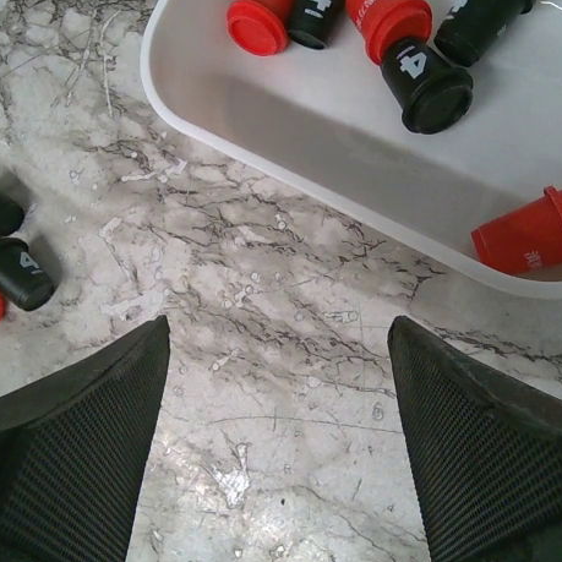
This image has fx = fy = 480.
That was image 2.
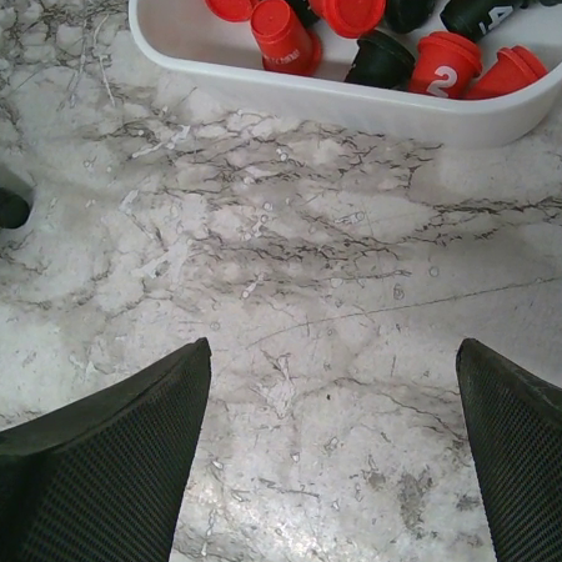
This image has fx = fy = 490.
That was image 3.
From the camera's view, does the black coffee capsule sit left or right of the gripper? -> Right.
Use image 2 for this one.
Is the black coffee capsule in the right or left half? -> Right.
